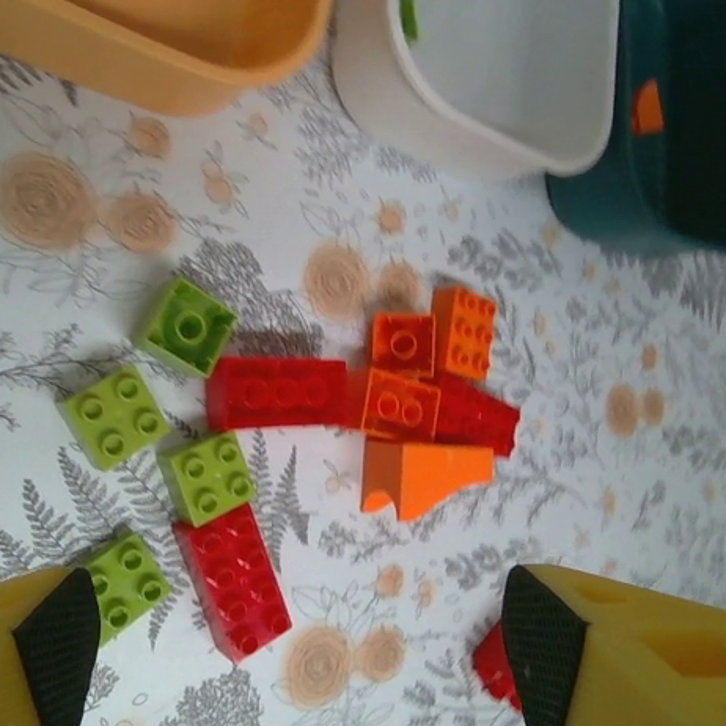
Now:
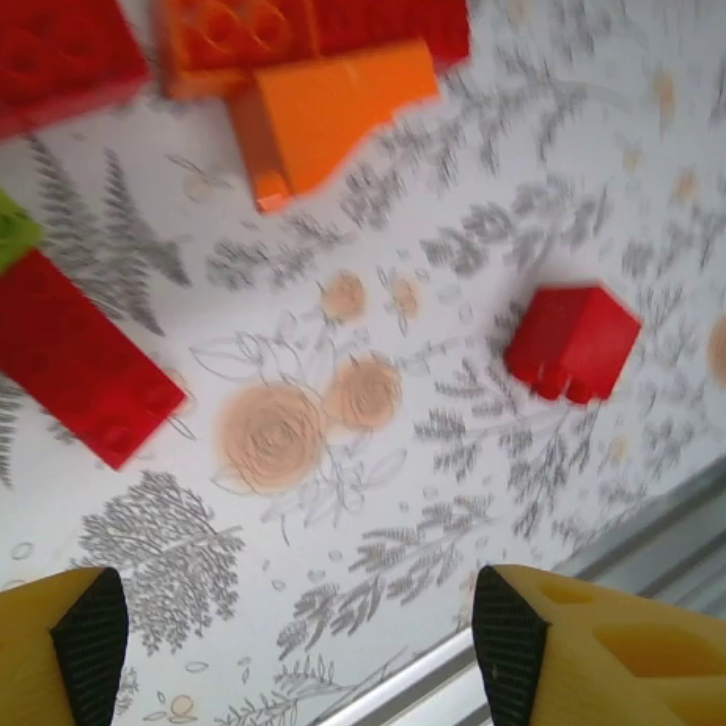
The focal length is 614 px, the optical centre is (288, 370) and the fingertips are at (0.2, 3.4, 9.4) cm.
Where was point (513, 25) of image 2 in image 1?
[532, 437]
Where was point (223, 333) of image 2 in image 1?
[314, 584]
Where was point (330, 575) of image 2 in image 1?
out of view
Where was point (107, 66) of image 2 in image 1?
[325, 411]
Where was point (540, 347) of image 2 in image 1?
[496, 657]
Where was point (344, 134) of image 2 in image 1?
[438, 491]
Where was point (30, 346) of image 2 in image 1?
[226, 565]
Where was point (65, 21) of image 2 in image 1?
[313, 378]
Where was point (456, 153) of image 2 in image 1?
[481, 505]
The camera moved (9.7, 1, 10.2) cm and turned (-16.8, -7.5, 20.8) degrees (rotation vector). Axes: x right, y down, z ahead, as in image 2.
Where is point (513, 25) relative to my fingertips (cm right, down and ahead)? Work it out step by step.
In image 1: (532, 437)
Lens distortion: small
Corrected for the turn = (532, 437) rotated by (16.8, 7.5, -20.8) degrees = (614, 141)
Parallax in y = 141 − 25 = 116 px
Pixels from centre = 141 − 370 = -229 px
Depth = (focal length × move down − pixels from centre × move ahead) / parallax = (614 × 1 − (-229) × 10.2) / 116 = (614 − (-2335.8)) / 116 = 2949.8 / 116 = 25.4 cm
Right of the camera ≈ 9.4 cm
Down from the camera ≈ -14.4 cm
From the fingertips = (right, down, depth) − fingertips = (9.4, -14.4, 25.4) − (0.2, 3.4, 9.4) = (9.2, -17.8, 16.0) cm
Between the fingers? no
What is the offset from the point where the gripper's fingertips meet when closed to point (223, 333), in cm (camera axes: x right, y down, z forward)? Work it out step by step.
In image 1: (314, 584)
Lens distortion: small
Corrected for the turn = (314, 584) rotated by (16.8, 7.5, -20.8) degrees = (431, 365)
Parallax in x = 431 − 223 = 208 px
Pixels from centre = 431 − 288 = 143 px
Depth = (focal length × move right − pixels from centre × move ahead) / parallax = (614 × 9.7 − 143 × 10.2) / 208 = (5955.8 − 1458.6) / 208 = 4497.2 / 208 = 21.6 cm
Right of the camera = (x − centre x) × depth / focal length = (223 − 288) × 21.6 / 614 = -2.3 cm
Down from the camera = (y − centre y) × depth / focal length = (333 − 370) × 21.6 / 614 = -1.3 cm
From the fingertips = (right, down, depth) − fingertips = (-2.3, -1.3, 21.6) − (0.2, 3.4, 9.4) = (-2.5, -4.7, 12.2) cm
Between the fingers? no
